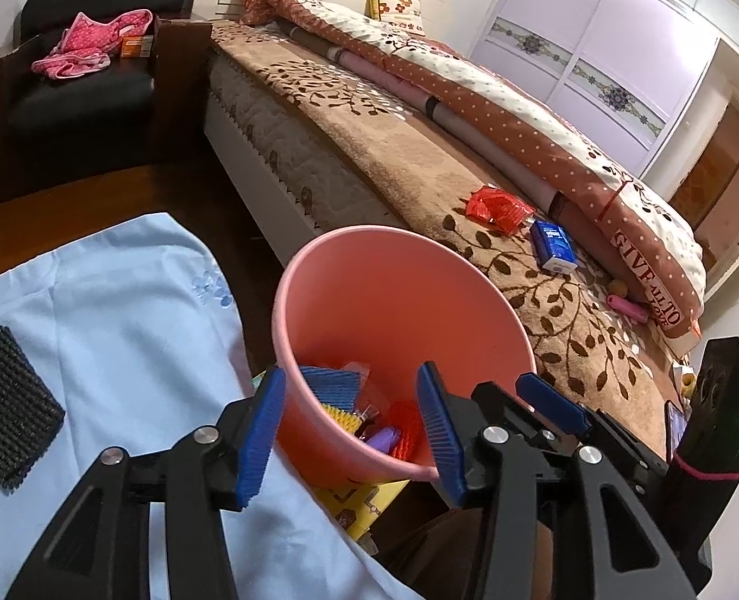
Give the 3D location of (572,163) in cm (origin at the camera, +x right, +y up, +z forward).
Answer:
(32.7, 21.2, 42.7)

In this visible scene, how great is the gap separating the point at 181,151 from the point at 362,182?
930 millimetres

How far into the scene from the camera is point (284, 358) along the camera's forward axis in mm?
186

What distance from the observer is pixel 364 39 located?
68.3 centimetres

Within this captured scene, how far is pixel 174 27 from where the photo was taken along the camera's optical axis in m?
0.62

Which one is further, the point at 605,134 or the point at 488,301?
the point at 605,134

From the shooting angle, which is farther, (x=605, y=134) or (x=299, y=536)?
(x=605, y=134)

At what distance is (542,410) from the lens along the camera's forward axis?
0.617ft

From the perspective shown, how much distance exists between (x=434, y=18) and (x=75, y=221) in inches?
96.21

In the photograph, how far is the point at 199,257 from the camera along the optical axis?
0.24 metres

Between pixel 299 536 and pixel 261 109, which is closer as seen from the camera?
pixel 299 536

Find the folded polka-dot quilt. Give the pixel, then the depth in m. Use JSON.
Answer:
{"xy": [540, 134], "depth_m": 0.457}

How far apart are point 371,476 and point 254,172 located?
777 mm

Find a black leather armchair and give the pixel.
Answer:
(89,74)

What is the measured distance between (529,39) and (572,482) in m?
3.01

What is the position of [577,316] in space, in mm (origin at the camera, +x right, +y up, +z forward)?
(264, -24, 364)

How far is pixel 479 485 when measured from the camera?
65 millimetres

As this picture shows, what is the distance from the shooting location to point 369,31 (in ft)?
2.27

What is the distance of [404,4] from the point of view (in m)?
1.37
